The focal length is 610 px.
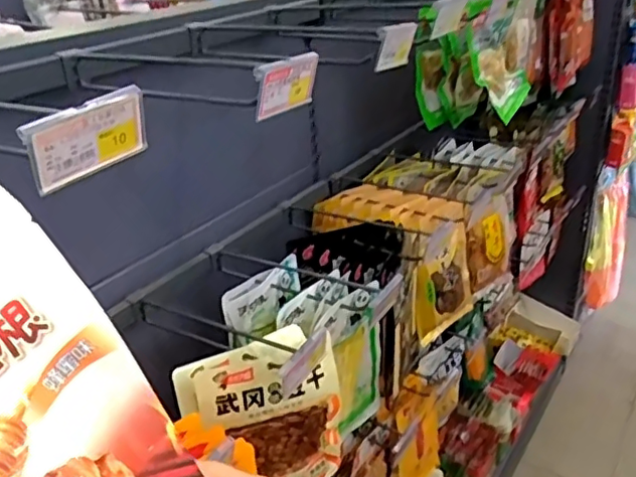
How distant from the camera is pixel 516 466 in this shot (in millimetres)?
1638

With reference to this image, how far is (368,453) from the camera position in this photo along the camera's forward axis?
100.4 centimetres

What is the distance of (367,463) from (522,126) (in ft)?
2.568

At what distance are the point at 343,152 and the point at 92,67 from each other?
0.631m

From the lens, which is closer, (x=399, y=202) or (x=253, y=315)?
(x=253, y=315)

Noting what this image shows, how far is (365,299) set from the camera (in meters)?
0.827

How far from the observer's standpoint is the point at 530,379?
5.420 ft

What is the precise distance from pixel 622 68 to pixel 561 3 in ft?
1.250

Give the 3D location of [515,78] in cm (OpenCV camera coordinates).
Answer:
(33.2, -26.8, 101.9)

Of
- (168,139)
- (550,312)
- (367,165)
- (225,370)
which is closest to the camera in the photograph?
(225,370)

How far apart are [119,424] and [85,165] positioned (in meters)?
0.174

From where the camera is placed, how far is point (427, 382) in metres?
1.141

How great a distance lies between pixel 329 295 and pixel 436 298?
0.968ft

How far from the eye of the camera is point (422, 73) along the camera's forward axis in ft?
3.352

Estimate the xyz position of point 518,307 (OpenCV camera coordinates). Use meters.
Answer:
(0.618, 0.212, 1.867)

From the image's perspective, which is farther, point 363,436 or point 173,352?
point 363,436

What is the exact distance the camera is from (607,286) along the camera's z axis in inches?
75.39

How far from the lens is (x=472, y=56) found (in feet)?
3.087

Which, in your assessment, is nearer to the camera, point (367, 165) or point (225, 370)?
point (225, 370)

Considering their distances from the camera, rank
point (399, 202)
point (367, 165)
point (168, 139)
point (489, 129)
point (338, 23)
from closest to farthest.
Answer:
point (168, 139)
point (338, 23)
point (399, 202)
point (367, 165)
point (489, 129)

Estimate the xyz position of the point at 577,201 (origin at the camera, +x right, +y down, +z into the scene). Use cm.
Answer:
(66.2, -9.4, 154.9)

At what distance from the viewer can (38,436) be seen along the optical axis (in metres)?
0.250

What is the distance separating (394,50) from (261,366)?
37.5cm
